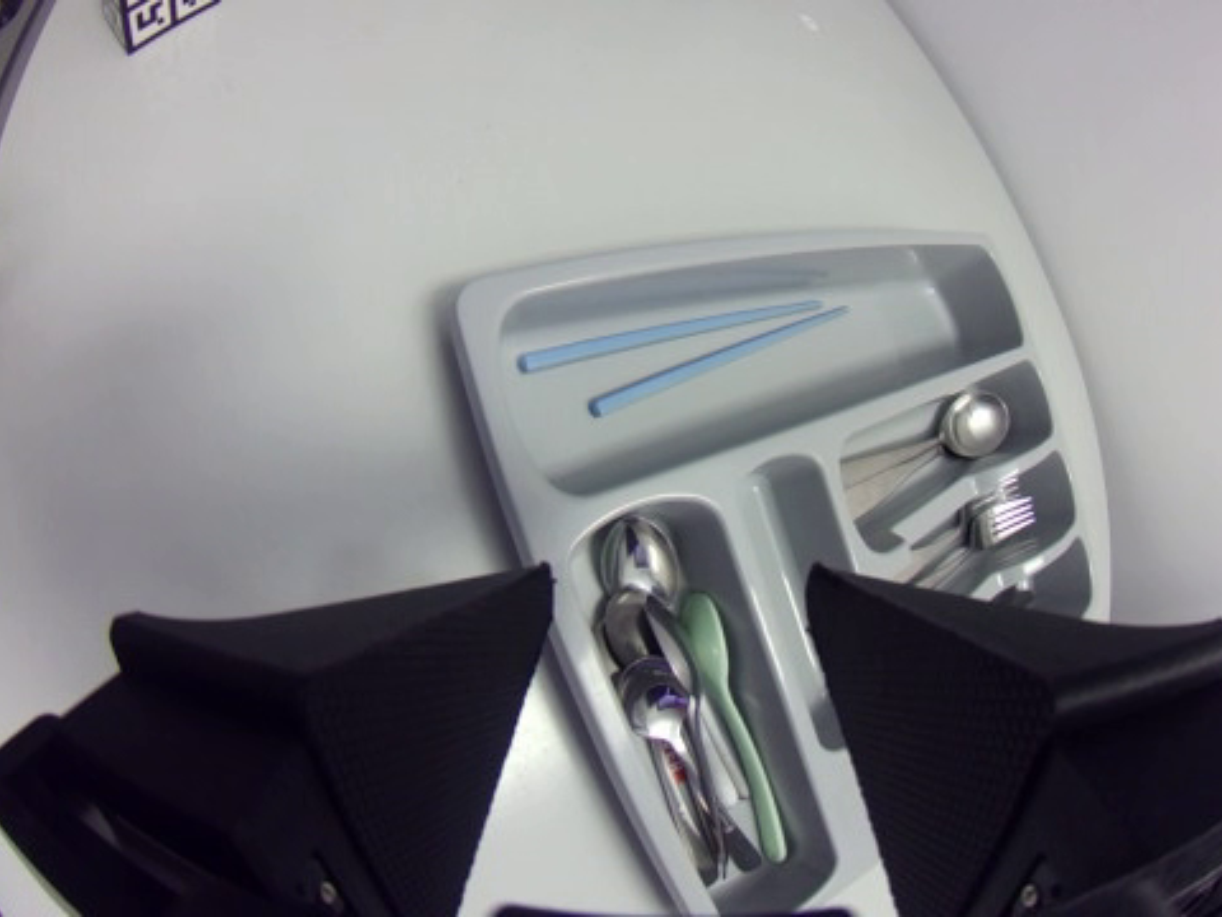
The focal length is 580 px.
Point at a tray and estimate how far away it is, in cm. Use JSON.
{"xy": [719, 454], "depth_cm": 20.8}
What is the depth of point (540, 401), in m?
0.22
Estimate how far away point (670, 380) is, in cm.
25.0
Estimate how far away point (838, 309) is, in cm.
32.6
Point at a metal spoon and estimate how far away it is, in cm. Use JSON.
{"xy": [640, 564], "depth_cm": 20.5}
